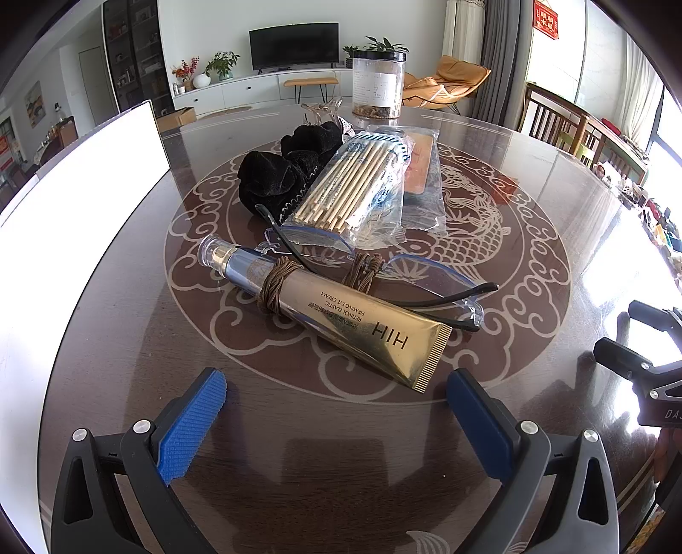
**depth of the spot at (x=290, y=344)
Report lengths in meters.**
0.128 meters.

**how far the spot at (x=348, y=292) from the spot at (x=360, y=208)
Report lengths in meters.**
0.074 meters.

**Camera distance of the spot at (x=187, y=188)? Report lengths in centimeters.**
22.9 centimeters.

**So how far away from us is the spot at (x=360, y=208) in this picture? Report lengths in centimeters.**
16.5 centimeters.

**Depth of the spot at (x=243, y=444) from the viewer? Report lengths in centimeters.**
9.8 centimeters.

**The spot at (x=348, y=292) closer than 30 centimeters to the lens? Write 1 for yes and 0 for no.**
1

